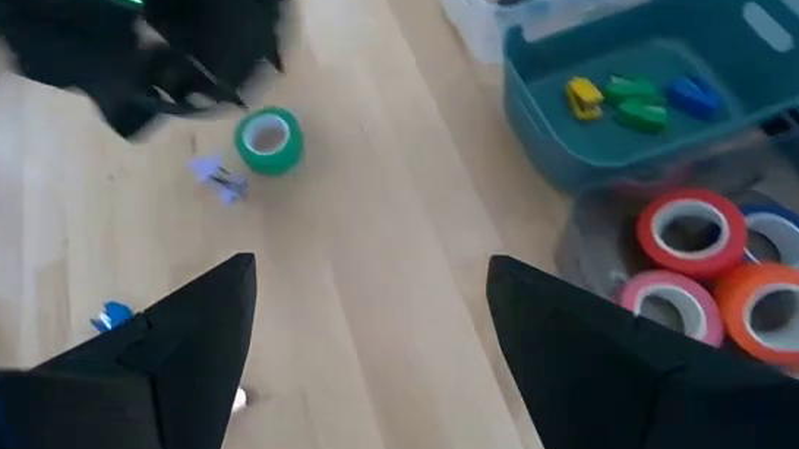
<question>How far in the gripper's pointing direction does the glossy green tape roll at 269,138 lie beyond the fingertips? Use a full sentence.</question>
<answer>The gripper's remaining advance to be level with the glossy green tape roll at 269,138 is 34.8 cm.</answer>
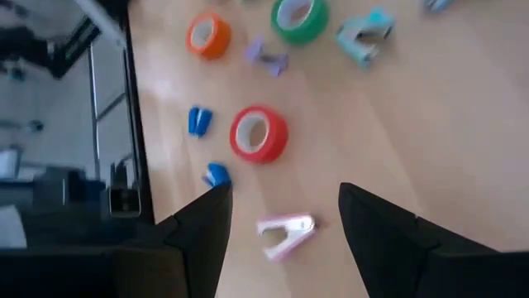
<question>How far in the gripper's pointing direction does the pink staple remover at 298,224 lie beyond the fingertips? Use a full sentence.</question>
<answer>The gripper's remaining advance to be level with the pink staple remover at 298,224 is 11.7 cm.</answer>
